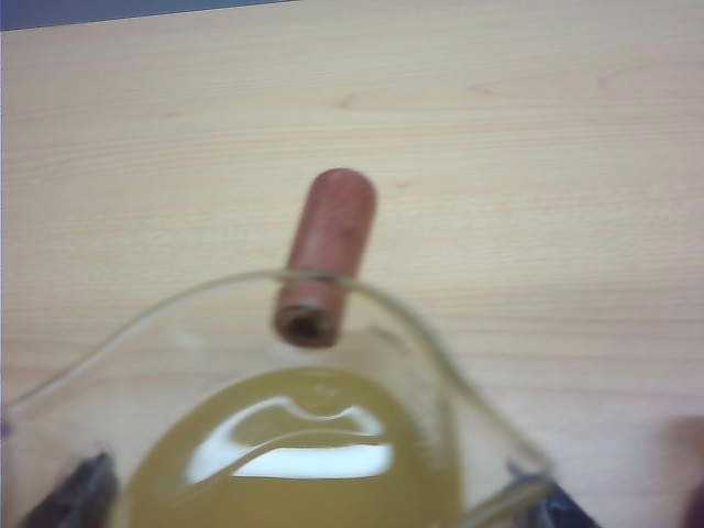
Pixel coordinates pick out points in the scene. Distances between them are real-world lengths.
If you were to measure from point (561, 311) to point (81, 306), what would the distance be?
5.91 inches

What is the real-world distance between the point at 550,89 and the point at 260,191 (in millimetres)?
151

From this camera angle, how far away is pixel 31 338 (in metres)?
0.156

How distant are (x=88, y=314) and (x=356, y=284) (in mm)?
87

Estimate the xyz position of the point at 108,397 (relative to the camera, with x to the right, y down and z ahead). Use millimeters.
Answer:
(-69, 38, 140)

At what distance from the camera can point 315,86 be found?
0.276 meters

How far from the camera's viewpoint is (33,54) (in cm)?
36.9

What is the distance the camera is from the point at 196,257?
6.97 inches

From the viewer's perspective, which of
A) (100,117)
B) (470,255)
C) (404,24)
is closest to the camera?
(470,255)

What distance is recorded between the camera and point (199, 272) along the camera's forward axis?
0.171 m

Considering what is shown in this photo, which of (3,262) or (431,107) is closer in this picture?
(3,262)

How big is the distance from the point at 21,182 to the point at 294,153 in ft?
0.411

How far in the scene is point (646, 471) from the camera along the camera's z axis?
4.29 inches

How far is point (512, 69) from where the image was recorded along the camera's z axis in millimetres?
268

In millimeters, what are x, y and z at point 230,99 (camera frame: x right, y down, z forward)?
(-70, -89, 275)

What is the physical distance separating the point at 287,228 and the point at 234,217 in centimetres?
2.4

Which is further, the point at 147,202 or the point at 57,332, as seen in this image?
the point at 147,202

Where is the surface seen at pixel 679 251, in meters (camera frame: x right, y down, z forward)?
(0.100, -0.003, 0.157)

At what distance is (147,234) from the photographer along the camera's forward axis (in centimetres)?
19.0

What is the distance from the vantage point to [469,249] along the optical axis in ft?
0.548

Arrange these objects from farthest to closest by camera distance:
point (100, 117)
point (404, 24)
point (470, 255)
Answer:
1. point (404, 24)
2. point (100, 117)
3. point (470, 255)

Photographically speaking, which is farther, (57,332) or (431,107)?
(431,107)

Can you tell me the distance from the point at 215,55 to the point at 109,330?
0.764 feet
